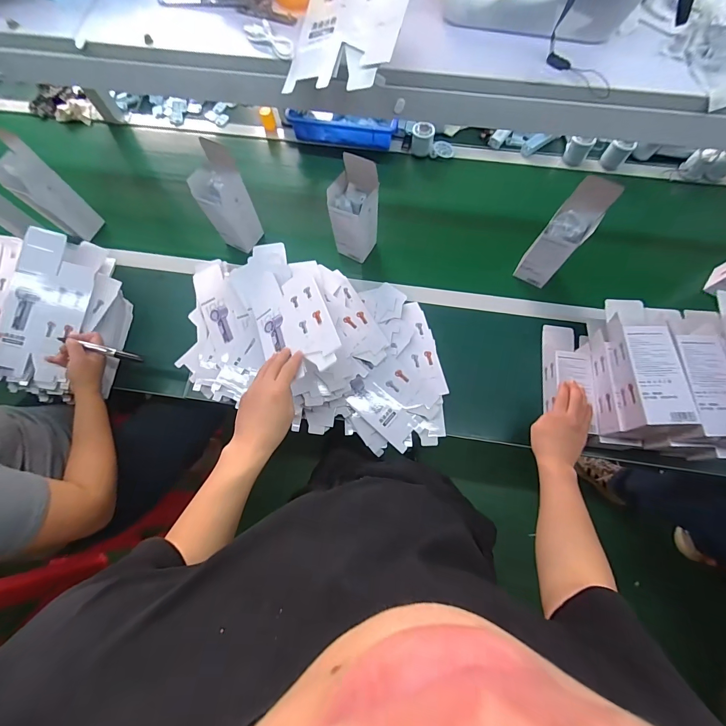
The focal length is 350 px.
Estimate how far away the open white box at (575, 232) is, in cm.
72.1
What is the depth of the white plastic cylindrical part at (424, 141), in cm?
89.4
